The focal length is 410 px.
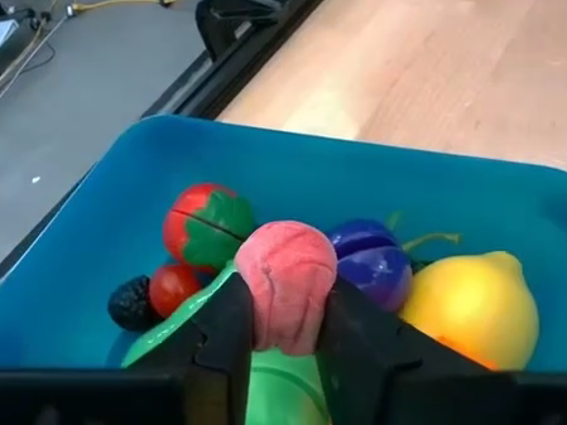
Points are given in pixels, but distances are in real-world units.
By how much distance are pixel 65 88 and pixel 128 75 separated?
1.226 feet

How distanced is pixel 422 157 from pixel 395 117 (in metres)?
0.109

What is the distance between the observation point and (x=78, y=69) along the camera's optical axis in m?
2.079

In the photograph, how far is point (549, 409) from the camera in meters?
0.037

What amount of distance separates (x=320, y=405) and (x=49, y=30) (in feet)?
9.932

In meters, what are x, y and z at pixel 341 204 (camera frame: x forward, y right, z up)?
(0.172, 0.023, 0.003)

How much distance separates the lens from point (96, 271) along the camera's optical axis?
18.2 centimetres

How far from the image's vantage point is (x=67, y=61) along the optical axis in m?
2.173

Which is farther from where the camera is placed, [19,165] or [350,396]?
[19,165]

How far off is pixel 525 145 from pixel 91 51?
2444 mm

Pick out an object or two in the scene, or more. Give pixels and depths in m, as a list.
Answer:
- pink fruit (288, 284): 0.090 m
- blue tupperware (66, 262): 0.170 m

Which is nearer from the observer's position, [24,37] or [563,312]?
[563,312]

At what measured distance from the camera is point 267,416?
0.115m

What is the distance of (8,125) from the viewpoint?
1.932m

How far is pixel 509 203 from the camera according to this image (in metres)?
0.136

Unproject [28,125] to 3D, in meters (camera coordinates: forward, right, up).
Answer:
(1.885, -1.244, 0.426)

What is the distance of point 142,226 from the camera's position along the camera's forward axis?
0.655ft

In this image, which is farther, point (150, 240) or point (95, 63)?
point (95, 63)
